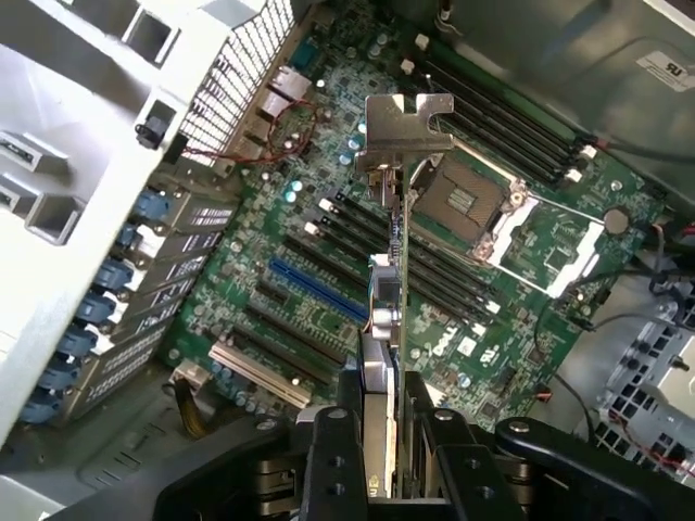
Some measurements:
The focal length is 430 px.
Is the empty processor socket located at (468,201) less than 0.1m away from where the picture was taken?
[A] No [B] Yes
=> [A] No
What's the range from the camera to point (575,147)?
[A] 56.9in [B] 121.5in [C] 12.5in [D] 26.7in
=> [C] 12.5in
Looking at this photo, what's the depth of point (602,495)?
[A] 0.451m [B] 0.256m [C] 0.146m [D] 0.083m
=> [D] 0.083m
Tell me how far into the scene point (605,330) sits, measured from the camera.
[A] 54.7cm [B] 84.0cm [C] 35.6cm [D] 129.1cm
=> [C] 35.6cm
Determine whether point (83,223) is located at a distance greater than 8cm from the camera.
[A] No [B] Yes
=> [B] Yes
